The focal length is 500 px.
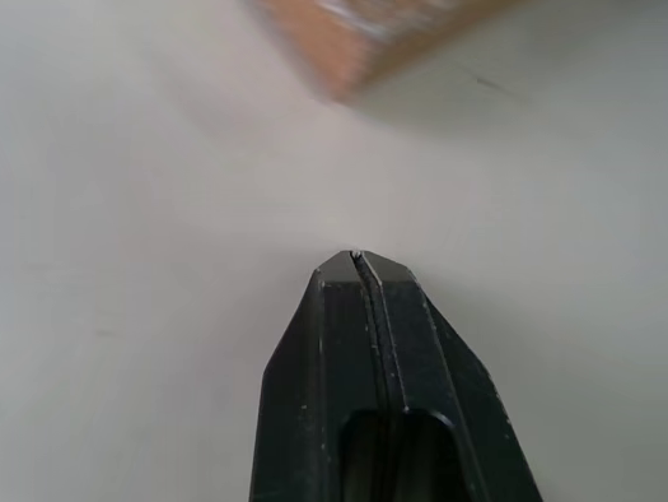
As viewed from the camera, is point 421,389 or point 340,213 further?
point 340,213

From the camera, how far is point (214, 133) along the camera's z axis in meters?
0.103

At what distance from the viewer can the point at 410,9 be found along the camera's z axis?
0.085m

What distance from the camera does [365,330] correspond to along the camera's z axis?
0.069 meters

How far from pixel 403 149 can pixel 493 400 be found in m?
0.060

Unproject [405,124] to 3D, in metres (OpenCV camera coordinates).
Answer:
(0.015, -0.028, 0.110)

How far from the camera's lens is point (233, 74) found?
0.348 feet

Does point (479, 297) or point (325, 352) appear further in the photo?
point (479, 297)

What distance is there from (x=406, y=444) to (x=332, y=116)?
69 mm

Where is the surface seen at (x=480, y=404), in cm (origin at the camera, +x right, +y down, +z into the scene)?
(1.8, 1.9, 6.5)

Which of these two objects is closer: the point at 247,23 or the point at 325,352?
the point at 325,352

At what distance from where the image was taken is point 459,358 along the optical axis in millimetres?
70

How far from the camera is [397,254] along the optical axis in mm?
104

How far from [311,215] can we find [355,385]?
0.046 m

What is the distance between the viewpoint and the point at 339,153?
0.106m

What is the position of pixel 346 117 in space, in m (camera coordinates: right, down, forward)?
(0.003, -0.028, 0.108)

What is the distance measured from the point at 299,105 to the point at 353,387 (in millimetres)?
66

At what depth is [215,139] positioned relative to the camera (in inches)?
4.06

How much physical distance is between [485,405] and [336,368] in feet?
0.064

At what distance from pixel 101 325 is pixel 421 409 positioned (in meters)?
0.064

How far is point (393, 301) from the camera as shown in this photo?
0.074 metres
